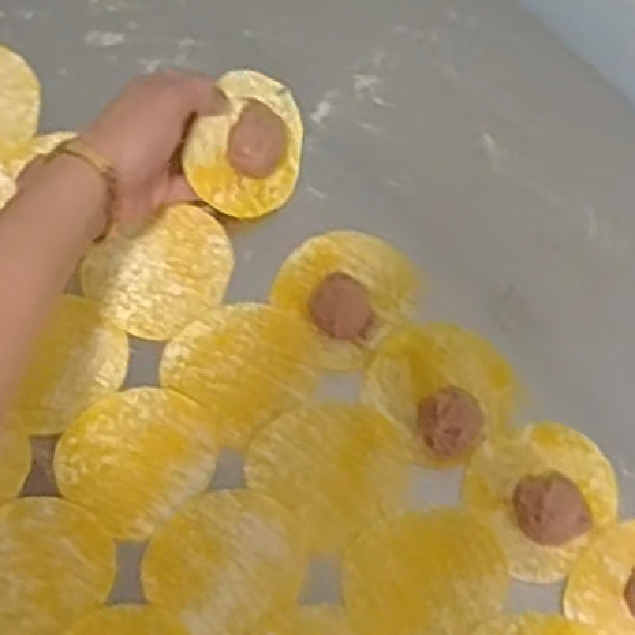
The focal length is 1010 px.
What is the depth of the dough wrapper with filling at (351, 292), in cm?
57.9
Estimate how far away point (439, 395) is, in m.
0.546
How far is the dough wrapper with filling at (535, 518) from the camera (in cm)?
54.3
